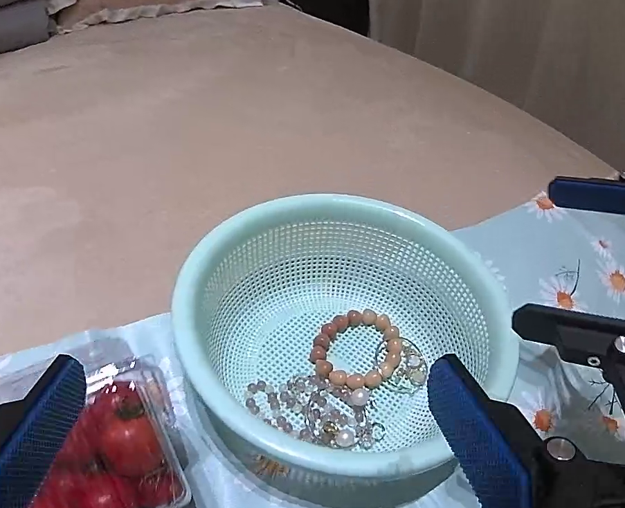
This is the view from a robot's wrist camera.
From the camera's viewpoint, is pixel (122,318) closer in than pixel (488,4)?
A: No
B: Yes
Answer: B
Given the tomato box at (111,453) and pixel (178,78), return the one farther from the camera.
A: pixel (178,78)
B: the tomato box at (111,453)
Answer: A
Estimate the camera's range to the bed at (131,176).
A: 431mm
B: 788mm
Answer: A
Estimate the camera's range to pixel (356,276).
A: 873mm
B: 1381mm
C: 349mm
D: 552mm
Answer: C
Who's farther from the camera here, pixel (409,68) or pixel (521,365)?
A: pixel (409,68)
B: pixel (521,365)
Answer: A
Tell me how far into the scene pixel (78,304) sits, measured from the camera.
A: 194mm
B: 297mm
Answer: B
